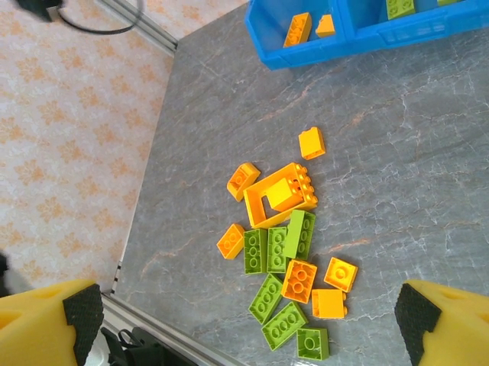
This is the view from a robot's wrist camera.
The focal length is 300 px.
Q: Tell me the width of the small orange brick at pixel (231,243) in the real world. Give it in millimeters.
A: 37 mm
Q: Give me the longest visible dimension of the small orange brick at pixel (231,243). Give it in millimeters.
A: 55 mm
Q: Of the two, the lime green brick at pixel (313,347) and the small orange brick at pixel (231,243), which is closest to the camera?
A: the lime green brick
